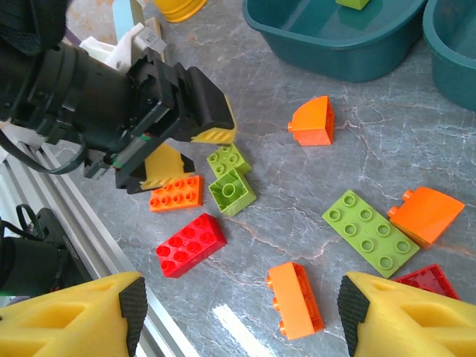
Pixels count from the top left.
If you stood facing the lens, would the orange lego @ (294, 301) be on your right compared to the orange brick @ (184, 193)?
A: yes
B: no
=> B
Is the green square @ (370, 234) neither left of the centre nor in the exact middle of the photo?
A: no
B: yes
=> B
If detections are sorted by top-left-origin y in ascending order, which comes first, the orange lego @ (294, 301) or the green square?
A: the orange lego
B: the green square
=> B
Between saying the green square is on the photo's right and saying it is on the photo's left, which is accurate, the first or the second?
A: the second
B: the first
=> B
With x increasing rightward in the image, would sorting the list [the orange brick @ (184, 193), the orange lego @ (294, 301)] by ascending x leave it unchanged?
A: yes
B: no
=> A
